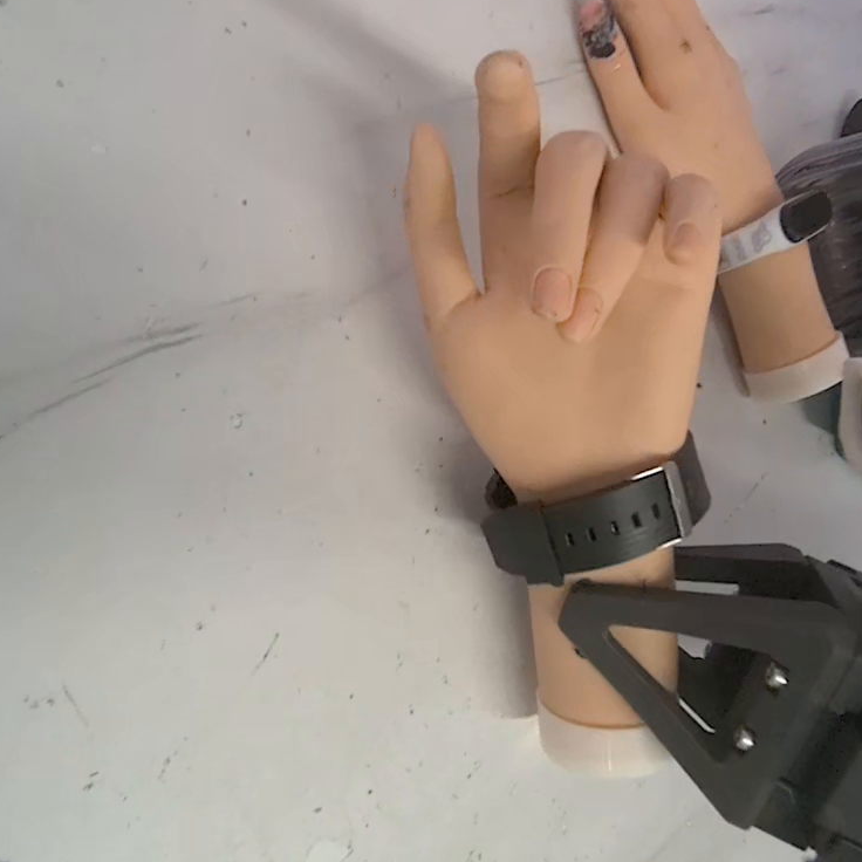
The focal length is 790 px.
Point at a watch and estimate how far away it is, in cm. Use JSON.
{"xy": [586, 526], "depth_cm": 24.6}
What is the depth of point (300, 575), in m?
0.252
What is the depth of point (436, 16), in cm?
32.3
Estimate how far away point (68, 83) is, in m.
0.230
